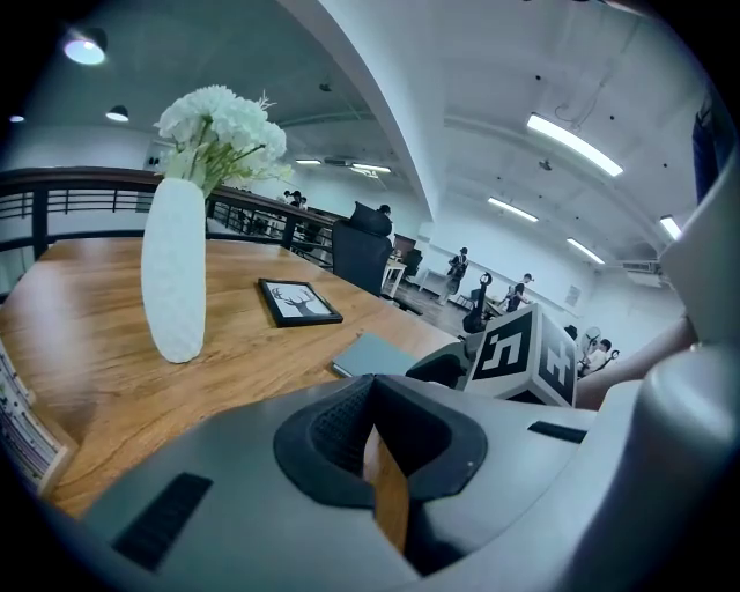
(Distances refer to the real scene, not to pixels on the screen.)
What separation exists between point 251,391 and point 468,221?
599.9 centimetres

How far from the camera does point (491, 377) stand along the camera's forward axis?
104mm

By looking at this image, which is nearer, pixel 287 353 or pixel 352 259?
pixel 287 353

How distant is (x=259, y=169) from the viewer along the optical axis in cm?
15.3

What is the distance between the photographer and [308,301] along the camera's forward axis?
1.403 feet

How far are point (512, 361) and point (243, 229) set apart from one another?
5328 mm

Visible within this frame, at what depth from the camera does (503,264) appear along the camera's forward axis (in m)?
4.399

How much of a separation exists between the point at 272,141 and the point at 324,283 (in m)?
0.517

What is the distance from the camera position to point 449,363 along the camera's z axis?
0.205 meters

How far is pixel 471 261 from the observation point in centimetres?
480.5

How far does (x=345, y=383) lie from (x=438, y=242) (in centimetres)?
568.6

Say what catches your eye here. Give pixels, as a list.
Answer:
- railing (69, 186)

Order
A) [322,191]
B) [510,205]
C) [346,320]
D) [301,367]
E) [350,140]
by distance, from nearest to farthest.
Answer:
[301,367], [346,320], [510,205], [350,140], [322,191]

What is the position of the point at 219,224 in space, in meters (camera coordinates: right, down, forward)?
(-4.398, -1.983, 3.959)

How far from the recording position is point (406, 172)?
96.16 inches

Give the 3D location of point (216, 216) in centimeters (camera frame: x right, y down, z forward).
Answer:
(-473.9, -235.5, 411.4)

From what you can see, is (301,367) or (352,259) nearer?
(301,367)

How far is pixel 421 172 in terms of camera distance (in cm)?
245.3
